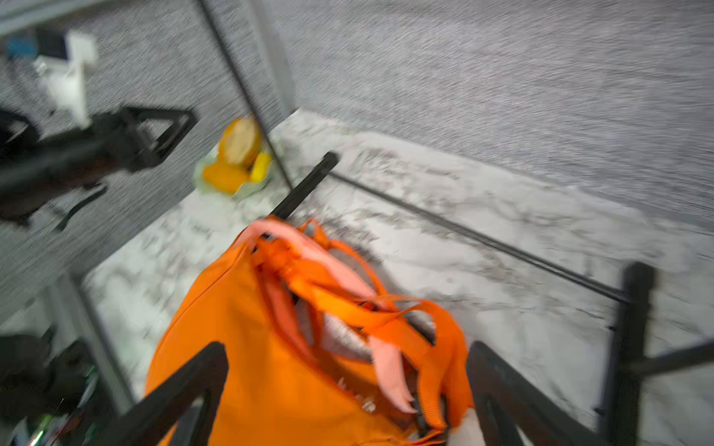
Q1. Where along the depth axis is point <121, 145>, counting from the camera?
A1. ~27.4 cm

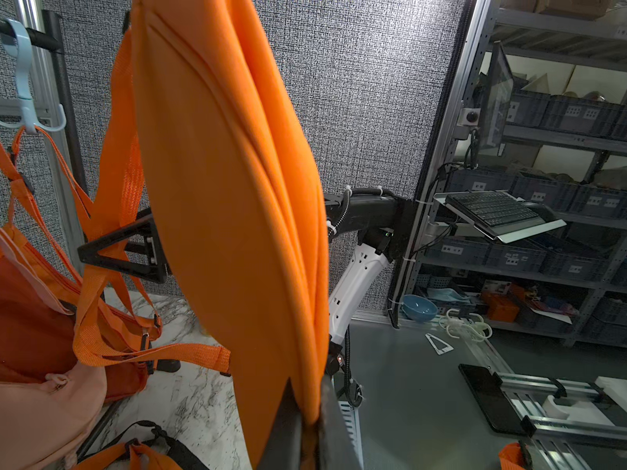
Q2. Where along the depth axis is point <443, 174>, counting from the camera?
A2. ~69.2 cm

